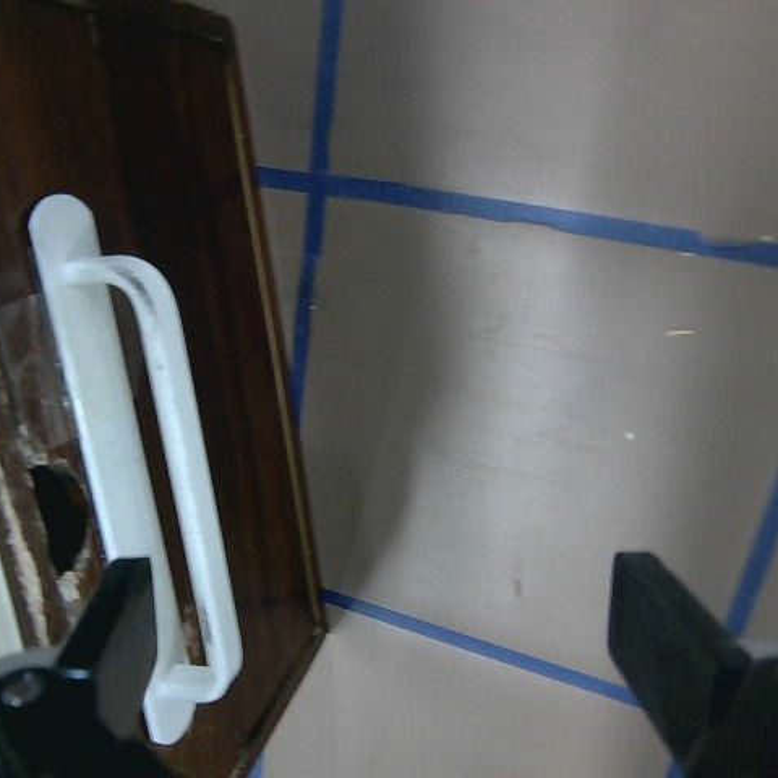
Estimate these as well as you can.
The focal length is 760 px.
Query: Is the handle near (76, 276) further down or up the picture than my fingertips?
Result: up
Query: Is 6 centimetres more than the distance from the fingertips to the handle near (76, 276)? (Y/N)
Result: N
